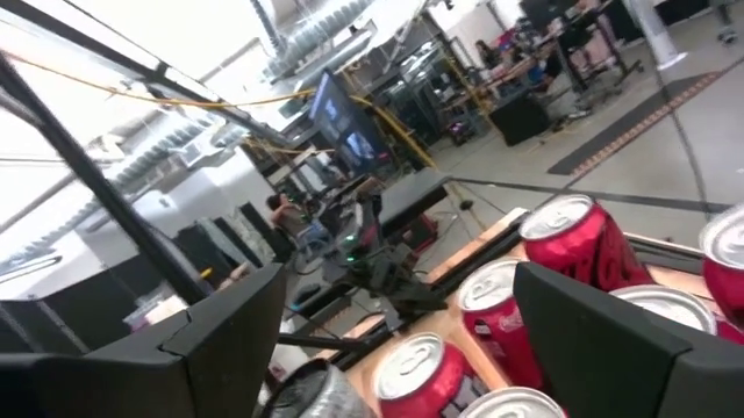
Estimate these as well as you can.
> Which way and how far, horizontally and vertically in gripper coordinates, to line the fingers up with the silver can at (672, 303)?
Move 0.119 m to the right and 0.037 m down.
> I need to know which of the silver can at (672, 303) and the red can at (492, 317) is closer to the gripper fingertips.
The silver can sits closer.
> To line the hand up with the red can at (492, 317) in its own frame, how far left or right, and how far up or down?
To center the red can at (492, 317) on the tool axis, the gripper moves 0.067 m to the right and 0.090 m down.
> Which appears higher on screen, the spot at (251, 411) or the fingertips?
The fingertips are higher in the photo.
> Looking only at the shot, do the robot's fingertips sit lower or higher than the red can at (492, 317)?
In the shot, the robot's fingertips appear higher than the red can at (492, 317).
